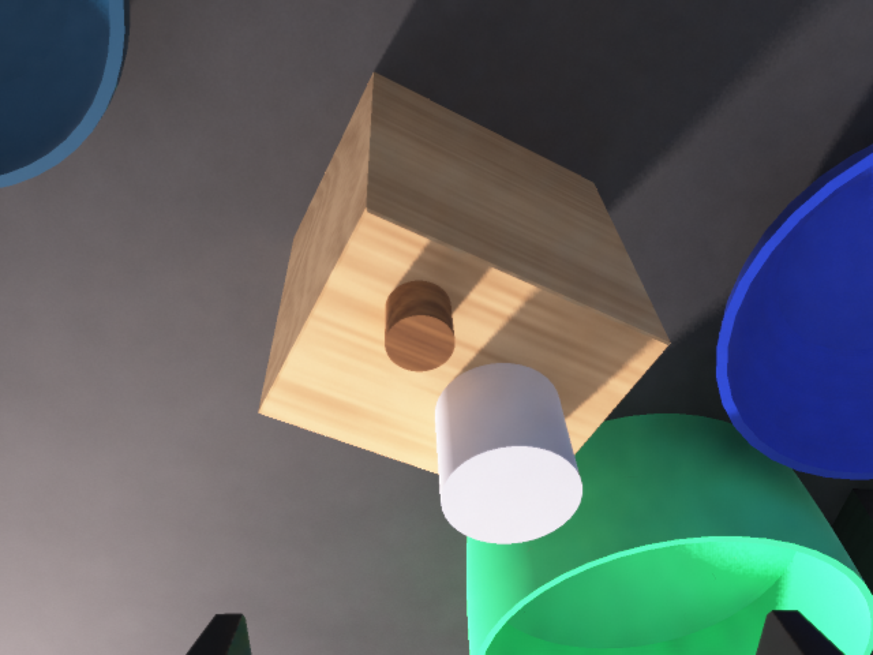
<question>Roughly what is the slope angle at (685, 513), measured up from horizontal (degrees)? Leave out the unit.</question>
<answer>89</answer>
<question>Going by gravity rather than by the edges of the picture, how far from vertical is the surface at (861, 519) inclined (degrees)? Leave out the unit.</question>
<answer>0</answer>
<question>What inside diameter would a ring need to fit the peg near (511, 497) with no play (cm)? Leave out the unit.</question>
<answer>3</answer>
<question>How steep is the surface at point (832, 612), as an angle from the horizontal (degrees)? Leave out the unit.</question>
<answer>88</answer>
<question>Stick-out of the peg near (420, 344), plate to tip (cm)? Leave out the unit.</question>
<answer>1</answer>
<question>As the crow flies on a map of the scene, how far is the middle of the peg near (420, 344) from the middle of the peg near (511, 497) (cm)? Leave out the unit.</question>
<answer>3</answer>
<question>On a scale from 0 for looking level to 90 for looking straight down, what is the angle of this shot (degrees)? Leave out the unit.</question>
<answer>54</answer>
